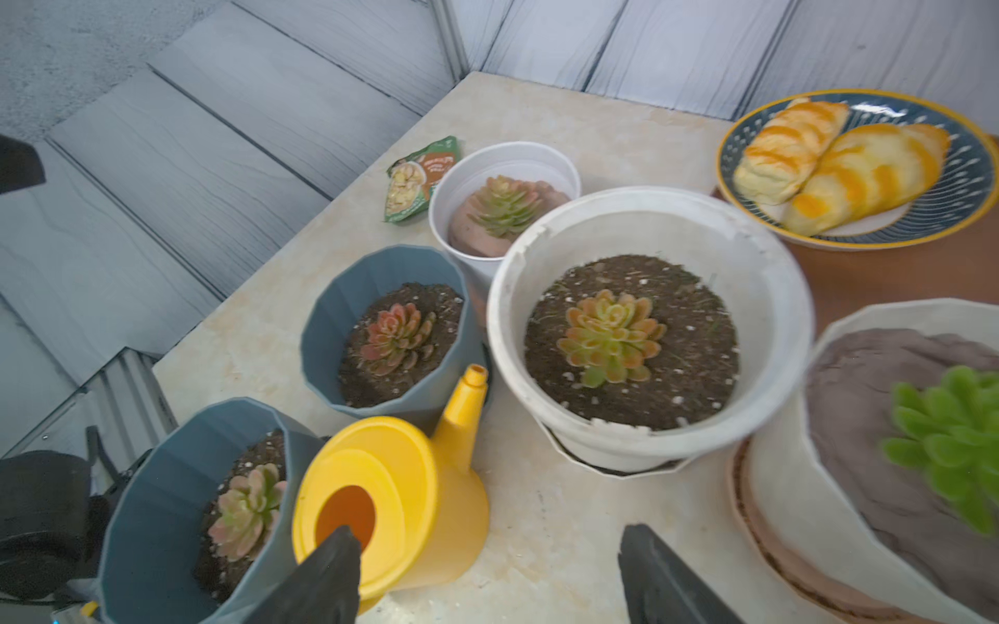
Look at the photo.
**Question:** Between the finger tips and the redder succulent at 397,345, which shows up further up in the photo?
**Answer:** the redder succulent at 397,345

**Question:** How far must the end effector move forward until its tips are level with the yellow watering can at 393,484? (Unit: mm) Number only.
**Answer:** 80

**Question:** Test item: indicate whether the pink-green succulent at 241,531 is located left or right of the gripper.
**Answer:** left

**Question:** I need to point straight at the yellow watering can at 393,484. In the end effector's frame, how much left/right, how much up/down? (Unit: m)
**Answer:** 0.058 to the left, then 0.074 down

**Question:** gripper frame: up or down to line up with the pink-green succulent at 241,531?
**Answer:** down

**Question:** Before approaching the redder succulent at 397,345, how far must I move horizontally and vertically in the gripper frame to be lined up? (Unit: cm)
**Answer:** 7.6 to the left, then 4.1 down

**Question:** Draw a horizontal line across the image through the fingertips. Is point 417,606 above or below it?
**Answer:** below

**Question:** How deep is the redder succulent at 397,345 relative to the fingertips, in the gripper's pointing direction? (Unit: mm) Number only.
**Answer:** 175

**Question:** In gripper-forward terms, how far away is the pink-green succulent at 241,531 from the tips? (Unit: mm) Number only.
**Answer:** 100

